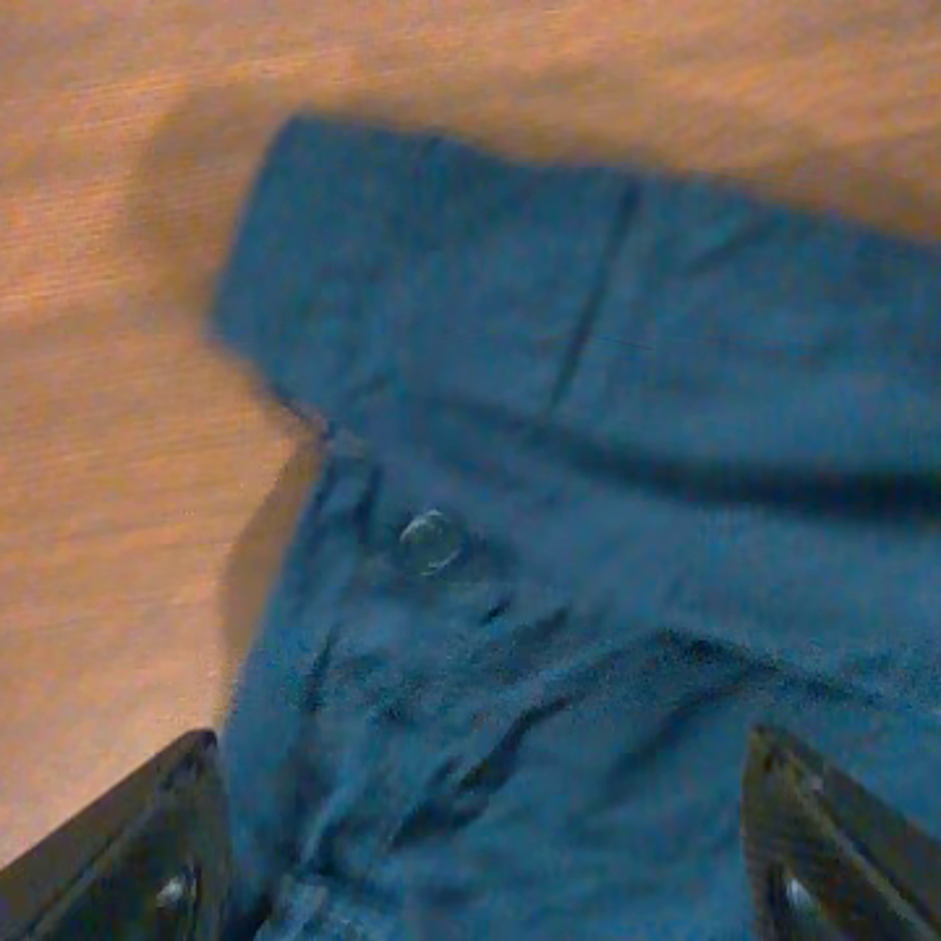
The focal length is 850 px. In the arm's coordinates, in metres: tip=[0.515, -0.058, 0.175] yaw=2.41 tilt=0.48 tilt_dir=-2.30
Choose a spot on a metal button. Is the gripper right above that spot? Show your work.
Metal button: at (432, 537)
Where the gripper would land: (490, 595)
Error right in the image ≈ -0.018 m
Error up in the image ≈ 0.017 m
Image right, in the arm's axes = (cos(yaw), sin(yaw)) = (cos(2.41), sin(2.41)) = (-0.744, 0.668)
Image up, in the arm's axes = (-sin(yaw), cos(yaw)) = (-0.668, -0.744)
Move = error right × image right + error up × image up = -0.018 × (-0.744, 0.668) + 0.017 × (-0.668, -0.744) = (0.002, -0.025) m
Goal = tip + move = (0.515, -0.058) + (0.002, -0.025) = (0.517, -0.083) m
Length of the move = √(0.002² + (-0.025)²) = 0.025 m
Lined up (within 0.02 m)? 0.025 ≥ 0.02, so no
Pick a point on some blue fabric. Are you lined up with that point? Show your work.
Blue fabric: at (874, 497)
Where the gripper would land: (490, 595)
Error right in the image ≈ 0.109 m
Error up in the image ≈ 0.030 m
Image right, in the arm's axes = (cos(yaw), sin(yaw)) = (cos(2.41), sin(2.41)) = (-0.744, 0.668)
Image up, in the arm's axes = (-sin(yaw), cos(yaw)) = (-0.668, -0.744)
Move = error right × image right + error up × image up = 0.109 × (-0.744, 0.668) + 0.030 × (-0.668, -0.744) = (-0.101, 0.050) m
Goal = tip + move = (0.515, -0.058) + (-0.101, 0.050) = (0.414, -0.008) m
Length of the move = √((-0.101)² + 0.050²) = 0.113 m
Lined up (within 0.02 m)? 0.113 ≥ 0.02, so no
